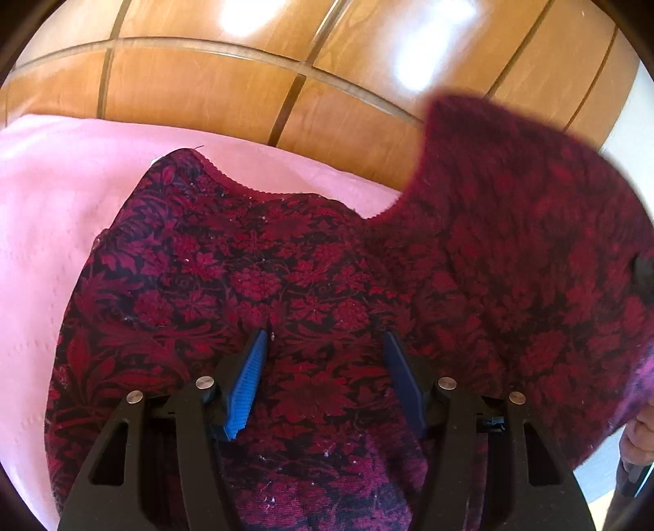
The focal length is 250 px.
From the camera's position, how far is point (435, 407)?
0.229 feet

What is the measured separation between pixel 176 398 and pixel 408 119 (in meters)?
0.576

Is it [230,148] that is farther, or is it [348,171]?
[348,171]

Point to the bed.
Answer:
(49, 204)

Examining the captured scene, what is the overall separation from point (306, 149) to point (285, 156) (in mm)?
118

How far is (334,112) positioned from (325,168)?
135 mm

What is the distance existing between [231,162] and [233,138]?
0.086 metres

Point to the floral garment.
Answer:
(286, 286)

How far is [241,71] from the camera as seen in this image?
31.2cm

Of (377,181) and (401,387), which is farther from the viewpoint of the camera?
(377,181)

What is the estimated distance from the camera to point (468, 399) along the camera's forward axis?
2.59 inches

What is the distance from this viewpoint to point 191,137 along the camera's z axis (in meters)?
0.289

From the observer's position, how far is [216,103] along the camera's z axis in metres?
0.343

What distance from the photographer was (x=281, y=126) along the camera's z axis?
1.359 feet

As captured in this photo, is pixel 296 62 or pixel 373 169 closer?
pixel 296 62

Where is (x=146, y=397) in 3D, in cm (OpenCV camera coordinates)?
(-6.3, 4.4, 6.2)

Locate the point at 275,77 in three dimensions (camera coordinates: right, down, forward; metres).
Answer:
(-0.092, -0.341, 0.339)

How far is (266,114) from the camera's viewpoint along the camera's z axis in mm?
390

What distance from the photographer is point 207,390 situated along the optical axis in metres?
0.070
